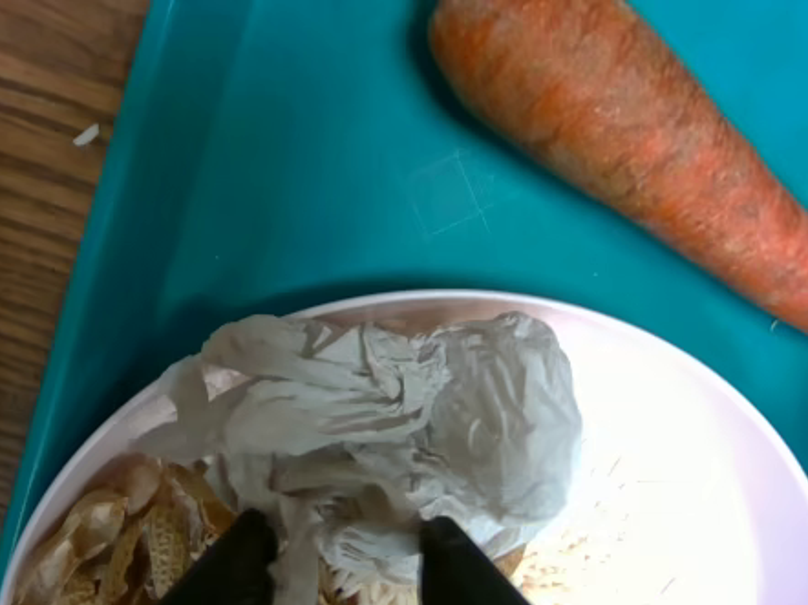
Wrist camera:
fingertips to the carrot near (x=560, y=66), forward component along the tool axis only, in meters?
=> 0.034 meters.
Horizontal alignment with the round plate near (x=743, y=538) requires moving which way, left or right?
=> Right.
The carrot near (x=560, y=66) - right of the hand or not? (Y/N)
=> Y.
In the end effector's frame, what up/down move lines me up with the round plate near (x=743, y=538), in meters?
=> Down by 0.032 meters.
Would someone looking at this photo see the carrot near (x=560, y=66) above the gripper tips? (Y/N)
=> Y.
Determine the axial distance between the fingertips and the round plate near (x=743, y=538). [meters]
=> 0.032 meters.
